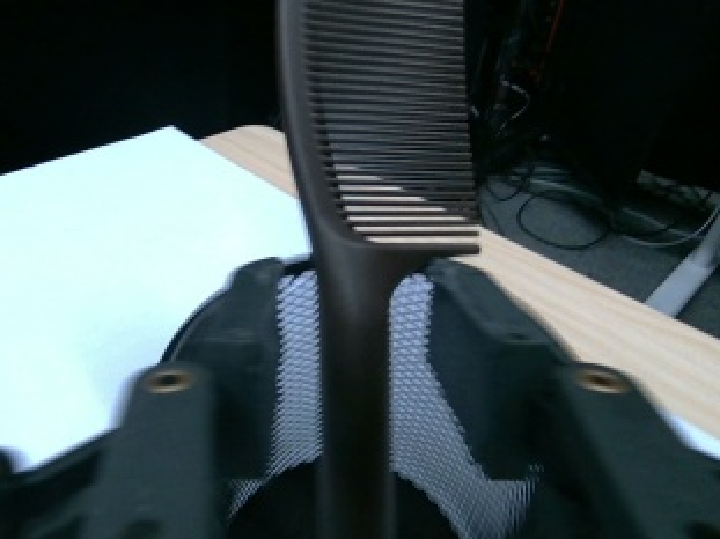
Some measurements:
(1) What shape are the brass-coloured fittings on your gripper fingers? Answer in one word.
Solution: Round
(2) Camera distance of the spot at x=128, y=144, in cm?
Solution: approx. 39.7 cm
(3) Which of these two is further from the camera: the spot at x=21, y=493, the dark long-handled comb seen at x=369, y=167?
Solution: the dark long-handled comb seen at x=369, y=167
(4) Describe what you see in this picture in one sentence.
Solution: A dark comb stands upright between dark gripper fingers, with grey mesh behind it, a light wooden table with a white sheet on it, and cables on the floor in the background.
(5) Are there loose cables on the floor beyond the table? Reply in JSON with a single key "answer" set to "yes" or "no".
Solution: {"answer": "yes"}
